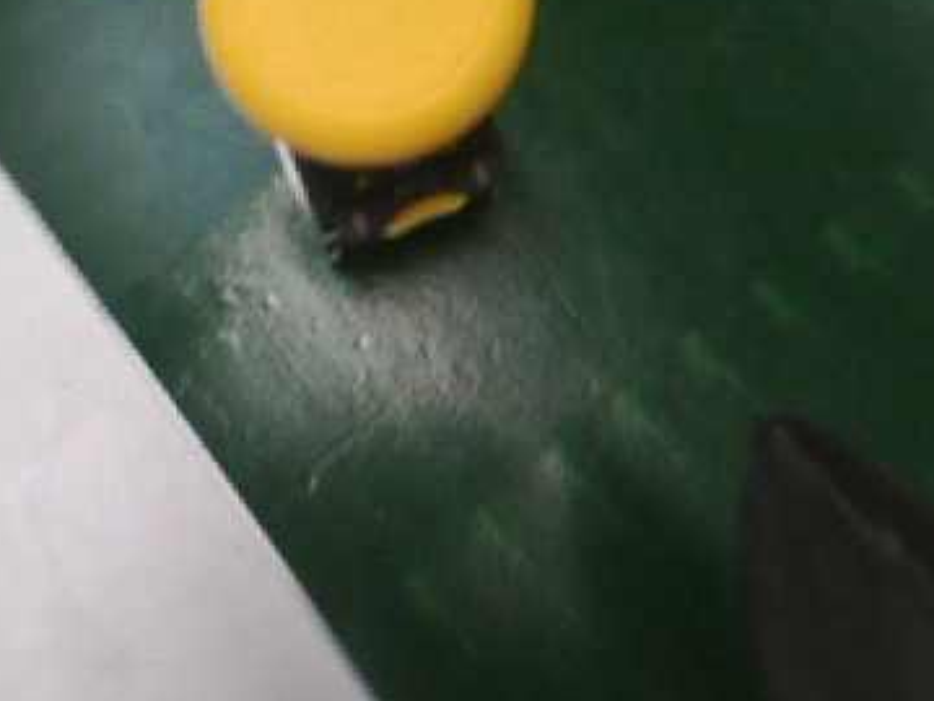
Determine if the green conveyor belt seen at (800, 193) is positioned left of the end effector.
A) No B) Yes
A
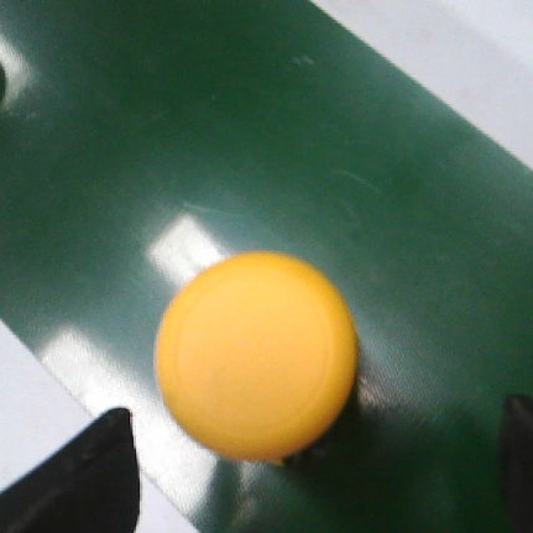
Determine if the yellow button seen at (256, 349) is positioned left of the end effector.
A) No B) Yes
B
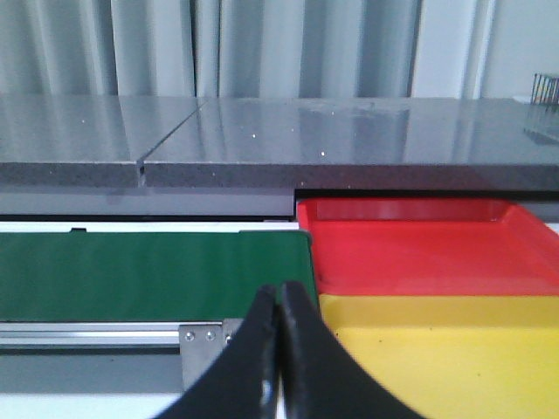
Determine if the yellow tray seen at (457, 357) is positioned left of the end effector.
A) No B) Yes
A
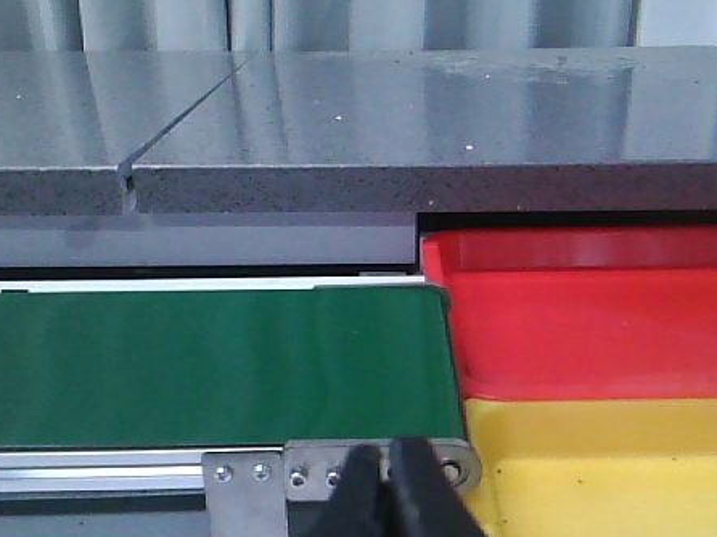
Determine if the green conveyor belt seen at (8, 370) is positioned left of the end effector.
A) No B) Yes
B
